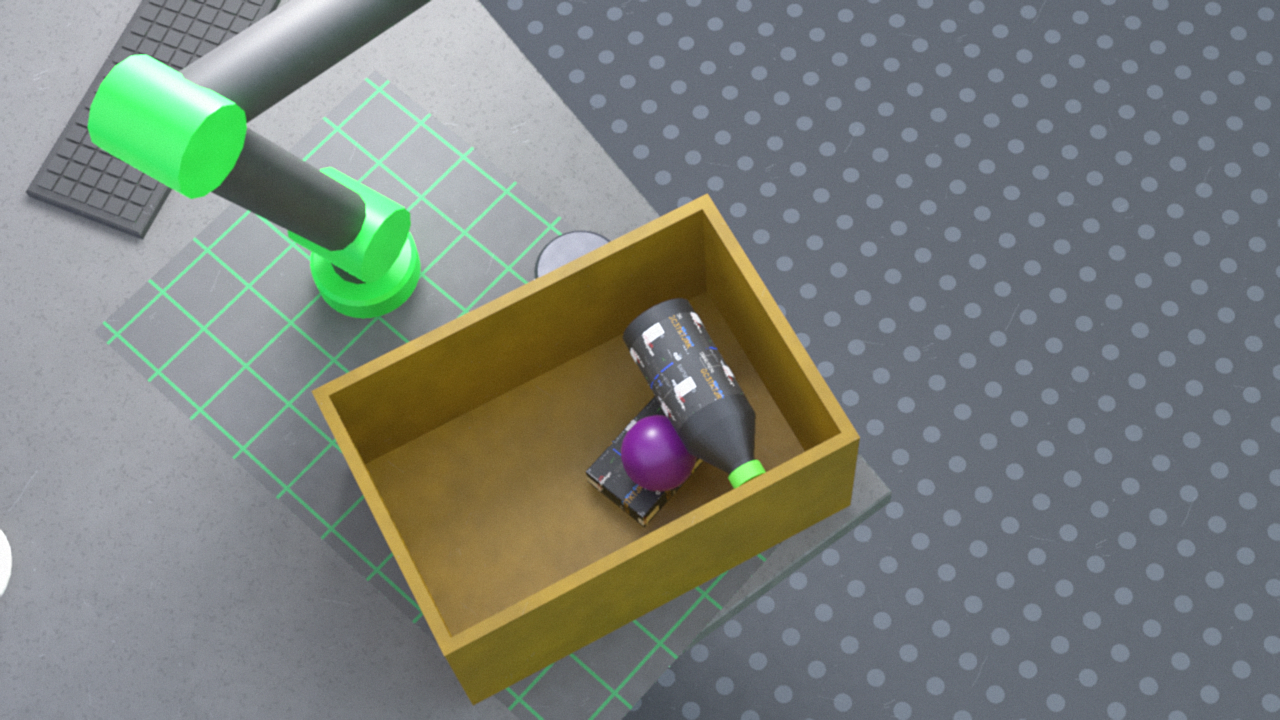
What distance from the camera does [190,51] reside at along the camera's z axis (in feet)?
6.427

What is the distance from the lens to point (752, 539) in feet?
5.534

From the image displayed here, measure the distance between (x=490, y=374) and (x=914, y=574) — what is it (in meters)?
0.980

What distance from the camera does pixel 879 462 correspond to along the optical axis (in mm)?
2622

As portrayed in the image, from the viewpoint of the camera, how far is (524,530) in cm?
175.3

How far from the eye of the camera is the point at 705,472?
5.791 ft

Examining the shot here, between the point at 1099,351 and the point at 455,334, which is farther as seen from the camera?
the point at 1099,351

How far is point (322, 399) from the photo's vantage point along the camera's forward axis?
5.355 feet

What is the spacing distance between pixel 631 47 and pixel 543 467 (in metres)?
1.263

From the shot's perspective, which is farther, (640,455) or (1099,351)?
(1099,351)

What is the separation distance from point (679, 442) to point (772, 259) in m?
1.101

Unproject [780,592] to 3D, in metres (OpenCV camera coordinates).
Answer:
(0.185, 0.306, 2.558)

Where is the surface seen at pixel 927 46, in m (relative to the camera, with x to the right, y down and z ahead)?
(0.425, -0.464, 2.876)

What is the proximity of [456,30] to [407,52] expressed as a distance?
0.179ft

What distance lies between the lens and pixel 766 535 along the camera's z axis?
1.697 metres

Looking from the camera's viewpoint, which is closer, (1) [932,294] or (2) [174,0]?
(2) [174,0]

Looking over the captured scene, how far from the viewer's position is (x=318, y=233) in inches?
66.02
